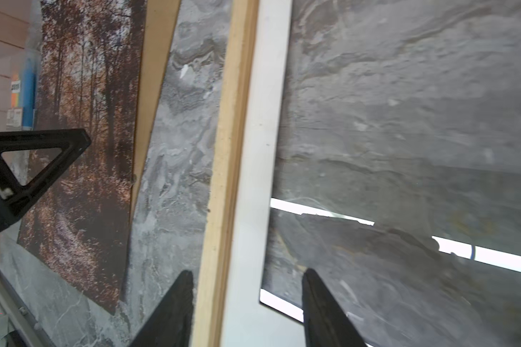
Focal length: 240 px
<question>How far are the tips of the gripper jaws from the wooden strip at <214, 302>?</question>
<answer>roughly 8 cm</answer>
